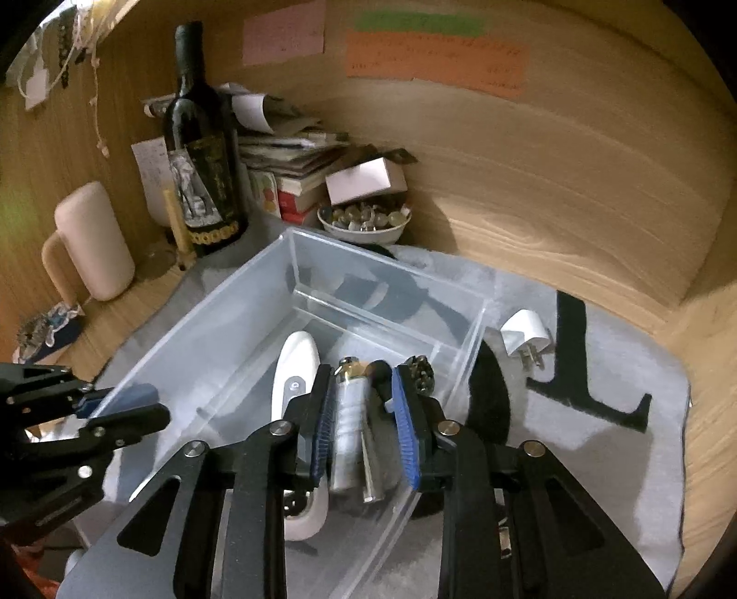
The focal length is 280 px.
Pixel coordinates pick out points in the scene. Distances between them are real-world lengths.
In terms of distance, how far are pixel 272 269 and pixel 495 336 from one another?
0.668 feet

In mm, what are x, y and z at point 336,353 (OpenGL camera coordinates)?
(-21, -38, -225)

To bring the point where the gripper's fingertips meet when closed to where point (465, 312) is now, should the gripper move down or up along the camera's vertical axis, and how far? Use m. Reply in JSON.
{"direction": "up", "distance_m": 0.032}

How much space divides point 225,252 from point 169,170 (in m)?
0.171

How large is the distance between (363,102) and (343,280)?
0.237 metres

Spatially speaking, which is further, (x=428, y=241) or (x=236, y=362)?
(x=428, y=241)

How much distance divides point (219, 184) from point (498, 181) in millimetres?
301

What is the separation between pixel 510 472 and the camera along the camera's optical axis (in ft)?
0.200

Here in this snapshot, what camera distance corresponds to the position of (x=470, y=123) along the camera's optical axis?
24.9 centimetres

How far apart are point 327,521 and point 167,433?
0.428ft

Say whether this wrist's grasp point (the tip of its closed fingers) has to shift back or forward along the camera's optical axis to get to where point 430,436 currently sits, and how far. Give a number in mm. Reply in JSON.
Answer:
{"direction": "back", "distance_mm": 55}

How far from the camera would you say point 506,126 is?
23.1 cm

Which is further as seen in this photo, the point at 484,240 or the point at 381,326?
the point at 484,240

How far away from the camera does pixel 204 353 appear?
175 mm

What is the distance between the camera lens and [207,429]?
0.172 metres

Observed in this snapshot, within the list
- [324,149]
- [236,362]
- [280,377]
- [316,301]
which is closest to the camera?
[280,377]

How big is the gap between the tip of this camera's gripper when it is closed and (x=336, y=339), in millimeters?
109

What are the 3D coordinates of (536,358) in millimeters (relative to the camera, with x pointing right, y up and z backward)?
(161, -49, -223)

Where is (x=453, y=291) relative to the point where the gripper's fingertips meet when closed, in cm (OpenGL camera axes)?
(5.8, 4.5, -4.8)

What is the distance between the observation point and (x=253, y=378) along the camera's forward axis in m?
0.207

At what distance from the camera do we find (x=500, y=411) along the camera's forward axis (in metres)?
0.190

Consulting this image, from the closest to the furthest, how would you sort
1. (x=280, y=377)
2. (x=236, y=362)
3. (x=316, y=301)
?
(x=280, y=377) → (x=236, y=362) → (x=316, y=301)

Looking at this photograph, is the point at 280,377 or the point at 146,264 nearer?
the point at 280,377

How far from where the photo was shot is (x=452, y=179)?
30.3 centimetres

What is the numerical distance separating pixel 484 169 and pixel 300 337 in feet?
0.875

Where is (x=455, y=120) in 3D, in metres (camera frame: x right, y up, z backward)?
(0.104, 0.205, -0.254)

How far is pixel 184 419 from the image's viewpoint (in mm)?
170
